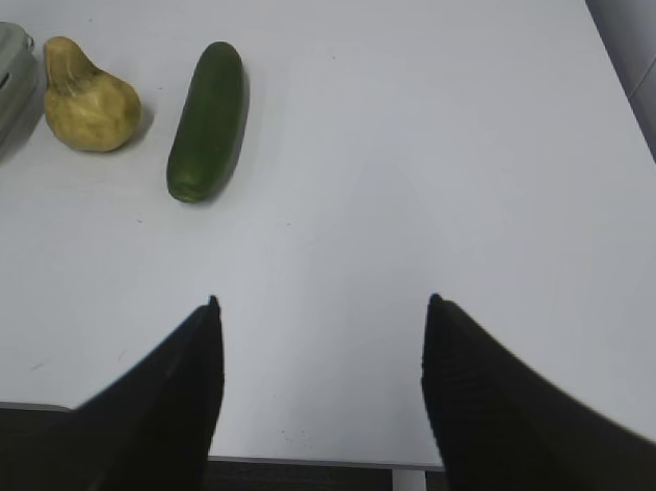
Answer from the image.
Farther one, the point at x=92, y=472 or the lunch box at x=8, y=86?
Answer:
the lunch box at x=8, y=86
Report the depth value at the pear at x=89, y=104. In centimeters, please.
Answer:
38.6 cm
I'm trying to figure out if the point at x=371, y=190 or the point at x=133, y=440 is closer to the camera. Which?
Answer:
the point at x=133, y=440
